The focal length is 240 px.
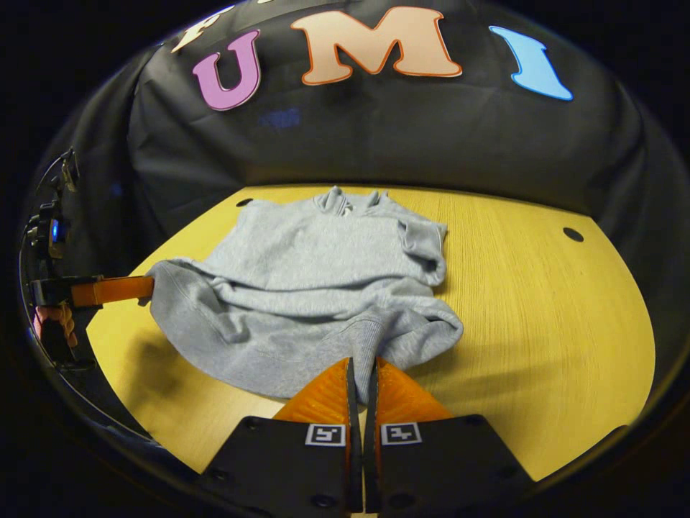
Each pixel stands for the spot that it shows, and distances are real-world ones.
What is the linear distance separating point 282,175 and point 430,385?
2.187ft

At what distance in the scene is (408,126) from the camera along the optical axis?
16.40 inches

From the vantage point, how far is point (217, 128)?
1.753 feet

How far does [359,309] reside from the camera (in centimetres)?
23.9

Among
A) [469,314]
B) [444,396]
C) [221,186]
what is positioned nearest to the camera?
[444,396]

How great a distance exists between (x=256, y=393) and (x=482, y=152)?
0.613 meters

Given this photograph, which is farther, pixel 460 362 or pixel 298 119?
pixel 298 119

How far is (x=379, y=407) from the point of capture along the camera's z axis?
0.082 metres

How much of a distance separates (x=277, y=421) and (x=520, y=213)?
547mm

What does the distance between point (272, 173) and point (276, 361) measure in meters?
0.607

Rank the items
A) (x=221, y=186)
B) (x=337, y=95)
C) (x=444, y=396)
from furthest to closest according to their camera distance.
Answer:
(x=221, y=186) → (x=337, y=95) → (x=444, y=396)

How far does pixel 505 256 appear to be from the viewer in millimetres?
293

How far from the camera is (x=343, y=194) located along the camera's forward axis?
20.22 inches

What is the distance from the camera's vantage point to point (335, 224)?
0.386 meters

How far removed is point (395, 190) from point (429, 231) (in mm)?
272

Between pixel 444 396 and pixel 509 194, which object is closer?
pixel 444 396

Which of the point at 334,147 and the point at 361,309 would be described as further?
the point at 334,147

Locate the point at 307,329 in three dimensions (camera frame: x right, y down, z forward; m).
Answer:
(-0.041, 0.087, 0.239)

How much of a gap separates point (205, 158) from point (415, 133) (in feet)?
2.237

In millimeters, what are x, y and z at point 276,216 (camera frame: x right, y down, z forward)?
(-120, -83, 382)

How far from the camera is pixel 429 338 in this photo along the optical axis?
6.31 inches

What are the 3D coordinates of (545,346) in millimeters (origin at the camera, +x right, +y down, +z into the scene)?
(222, 110, 164)

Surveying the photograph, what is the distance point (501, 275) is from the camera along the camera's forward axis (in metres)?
0.264
